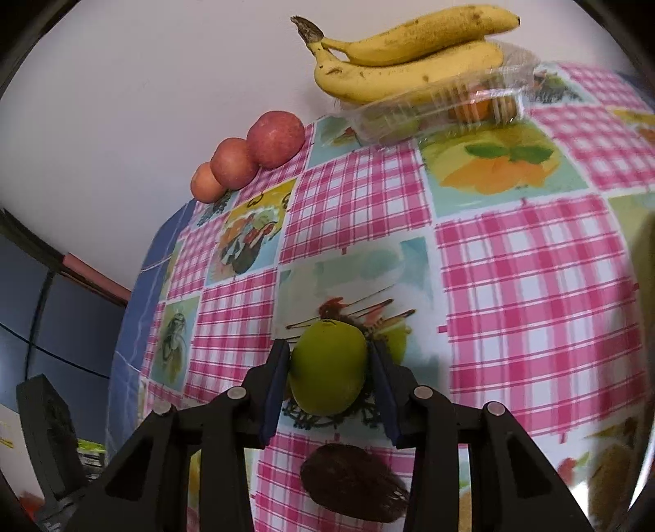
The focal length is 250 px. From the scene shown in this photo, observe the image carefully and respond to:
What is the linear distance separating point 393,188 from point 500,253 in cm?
9.1

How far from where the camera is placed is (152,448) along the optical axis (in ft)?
0.155

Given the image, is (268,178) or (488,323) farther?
(268,178)

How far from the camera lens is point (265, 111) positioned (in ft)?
1.030

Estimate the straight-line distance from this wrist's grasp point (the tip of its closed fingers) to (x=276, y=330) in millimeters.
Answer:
65

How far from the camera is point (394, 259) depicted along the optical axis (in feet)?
0.484

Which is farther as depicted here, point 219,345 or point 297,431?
point 219,345

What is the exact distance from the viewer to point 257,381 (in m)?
0.088

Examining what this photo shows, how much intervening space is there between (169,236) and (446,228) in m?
0.555

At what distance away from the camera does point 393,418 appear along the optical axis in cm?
7.2

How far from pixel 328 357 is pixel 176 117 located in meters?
0.464

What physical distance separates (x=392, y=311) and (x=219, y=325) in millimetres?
168

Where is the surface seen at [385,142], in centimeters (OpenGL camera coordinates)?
(5.1, 12.1, -19.0)

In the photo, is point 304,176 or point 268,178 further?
point 268,178

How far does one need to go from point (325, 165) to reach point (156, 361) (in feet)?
1.103

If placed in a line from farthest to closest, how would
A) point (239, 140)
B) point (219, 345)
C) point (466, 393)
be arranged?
point (239, 140)
point (219, 345)
point (466, 393)

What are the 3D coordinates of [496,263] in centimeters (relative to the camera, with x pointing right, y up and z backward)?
(9.0, 0.9, -11.0)

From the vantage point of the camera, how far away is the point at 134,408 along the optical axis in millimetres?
283

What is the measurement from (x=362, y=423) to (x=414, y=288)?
8.0 cm

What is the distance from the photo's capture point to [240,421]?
70 millimetres

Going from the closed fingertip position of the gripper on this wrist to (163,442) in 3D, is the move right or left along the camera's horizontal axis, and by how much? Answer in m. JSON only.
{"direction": "left", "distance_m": 0.049}

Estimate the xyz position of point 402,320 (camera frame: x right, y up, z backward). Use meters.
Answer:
(0.041, -0.022, -0.132)

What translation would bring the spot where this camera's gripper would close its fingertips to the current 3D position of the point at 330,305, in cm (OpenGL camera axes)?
(0.2, 2.1, -3.4)

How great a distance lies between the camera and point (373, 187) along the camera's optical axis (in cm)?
18.3

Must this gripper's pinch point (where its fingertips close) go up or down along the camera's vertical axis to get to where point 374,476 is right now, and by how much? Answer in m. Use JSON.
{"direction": "down", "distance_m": 0.050}

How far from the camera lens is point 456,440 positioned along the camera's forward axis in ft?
0.176

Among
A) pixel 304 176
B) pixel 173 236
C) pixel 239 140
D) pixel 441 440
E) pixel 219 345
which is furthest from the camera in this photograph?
pixel 173 236
